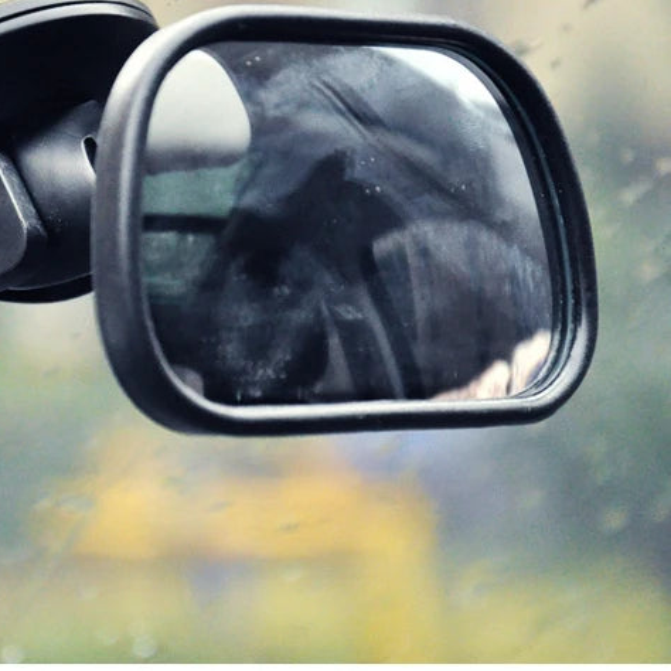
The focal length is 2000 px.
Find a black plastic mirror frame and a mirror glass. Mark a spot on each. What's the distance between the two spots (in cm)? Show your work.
Black plastic mirror frame: pixel (360, 414), depth ~ 30.1 cm
Mirror glass: pixel (340, 228), depth ~ 32.0 cm
Gap in the image plane ~ 2.7 cm
Depth gap = 32.0 - 30.1 = 1.9 cm
Total distance = sqrt(gap in the image plane**2 + depth gap**2) = sqrt(2.7**2 + 1.9**2) = 3.3 cm
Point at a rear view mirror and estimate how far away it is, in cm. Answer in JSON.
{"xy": [237, 208], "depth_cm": 30.6}
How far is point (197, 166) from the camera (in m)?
0.295
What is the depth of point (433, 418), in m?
0.311
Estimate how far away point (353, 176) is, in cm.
32.3
